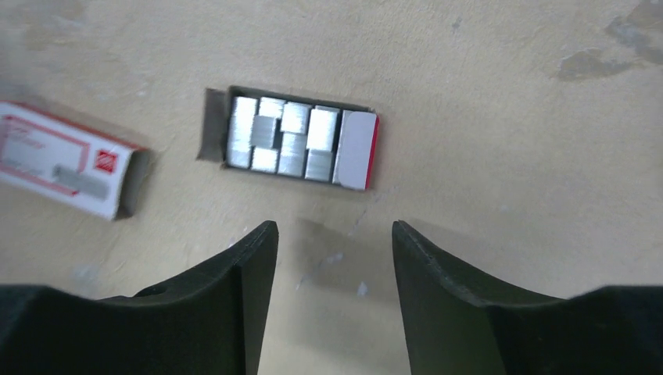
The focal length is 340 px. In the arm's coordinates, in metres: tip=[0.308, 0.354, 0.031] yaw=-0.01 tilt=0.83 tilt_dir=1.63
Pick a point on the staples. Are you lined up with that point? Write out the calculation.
Staples: pixel (285, 141)
Going straight down, the gripper lands at: (338, 220)
Offset right in the picture ≈ -0.023 m
Offset up in the picture ≈ 0.039 m
Picture right, in the arm's axes = (cos(yaw), sin(yaw)) = (cos(-0.01), sin(-0.01)) = (1.000, -0.010)
Picture up, in the arm's axes = (-sin(yaw), cos(yaw)) = (0.010, 1.000)
Move = offset right · picture right + offset up · picture up = -0.023 · (1.000, -0.010) + 0.039 · (0.010, 1.000) = (-0.023, 0.039) m
Goal = tip + move = (0.308, 0.354) + (-0.023, 0.039) = (0.285, 0.393) m
Distance to move = √((-0.023)² + 0.039²) = 0.045 m
Lined up (within 0.02 m)? 0.045 ≥ 0.02, so no
